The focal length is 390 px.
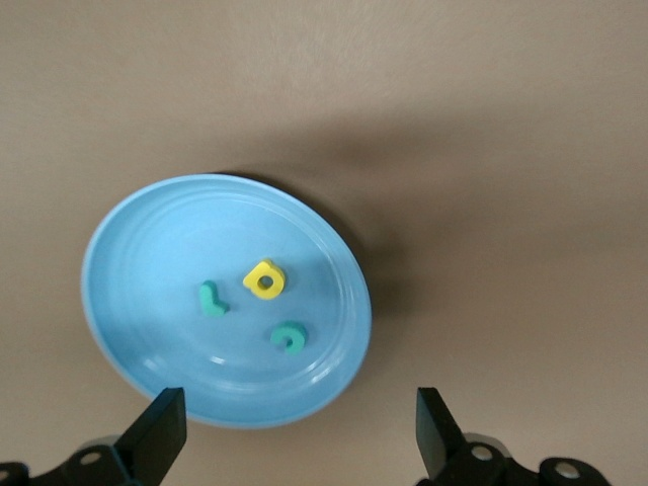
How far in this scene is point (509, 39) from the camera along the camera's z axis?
21.9 cm

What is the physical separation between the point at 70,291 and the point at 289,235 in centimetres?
17.7

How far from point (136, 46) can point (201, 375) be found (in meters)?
0.231

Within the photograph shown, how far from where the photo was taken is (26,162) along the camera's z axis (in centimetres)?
25.8

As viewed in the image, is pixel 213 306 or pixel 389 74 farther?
pixel 213 306

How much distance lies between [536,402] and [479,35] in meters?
0.273

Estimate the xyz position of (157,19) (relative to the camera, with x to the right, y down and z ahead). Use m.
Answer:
(-0.097, -0.130, 0.222)

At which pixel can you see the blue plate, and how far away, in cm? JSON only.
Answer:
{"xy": [153, 272], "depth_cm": 27.5}

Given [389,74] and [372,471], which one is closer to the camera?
[389,74]

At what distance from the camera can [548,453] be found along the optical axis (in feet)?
1.088

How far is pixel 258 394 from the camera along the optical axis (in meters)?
0.305

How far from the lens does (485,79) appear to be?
227 mm

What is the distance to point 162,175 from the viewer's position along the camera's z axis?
257mm

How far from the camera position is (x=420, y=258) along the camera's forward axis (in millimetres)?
271

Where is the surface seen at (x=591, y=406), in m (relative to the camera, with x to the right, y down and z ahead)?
(0.212, 0.127, 0.311)

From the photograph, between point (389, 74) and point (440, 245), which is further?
point (440, 245)

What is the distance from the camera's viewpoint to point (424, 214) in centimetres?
25.9

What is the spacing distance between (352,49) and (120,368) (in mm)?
269
